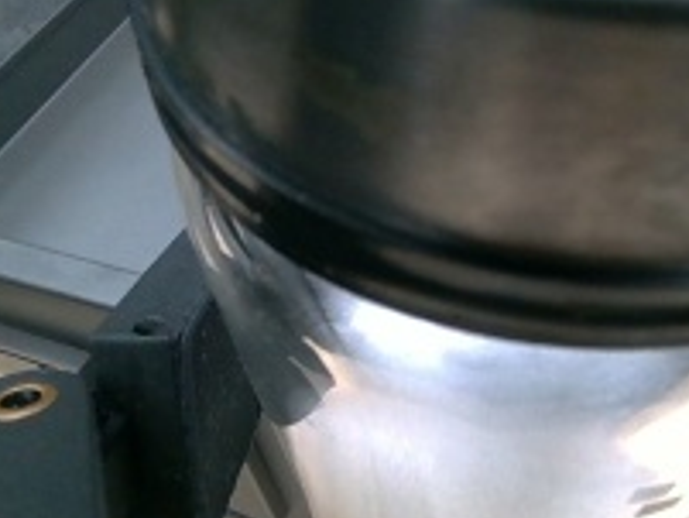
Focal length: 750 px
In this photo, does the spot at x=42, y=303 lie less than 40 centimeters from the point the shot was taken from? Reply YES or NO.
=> YES.
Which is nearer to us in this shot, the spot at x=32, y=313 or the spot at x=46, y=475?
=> Should be the spot at x=46, y=475.
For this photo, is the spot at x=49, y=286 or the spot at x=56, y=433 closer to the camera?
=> Looks like the spot at x=56, y=433.
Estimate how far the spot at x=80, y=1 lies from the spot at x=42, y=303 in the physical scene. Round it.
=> Estimated: 13 centimeters.
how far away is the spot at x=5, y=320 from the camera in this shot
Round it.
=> It's roughly 17 centimeters from the lens.
